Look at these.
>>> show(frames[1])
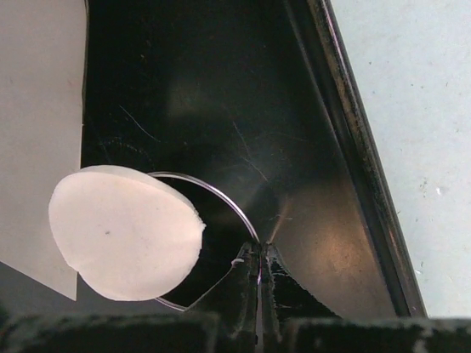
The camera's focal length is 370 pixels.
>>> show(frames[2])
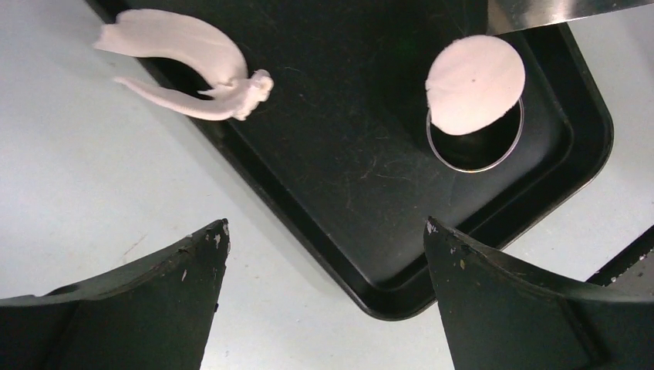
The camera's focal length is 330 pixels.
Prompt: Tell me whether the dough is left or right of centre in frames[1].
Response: left

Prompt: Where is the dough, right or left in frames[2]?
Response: right

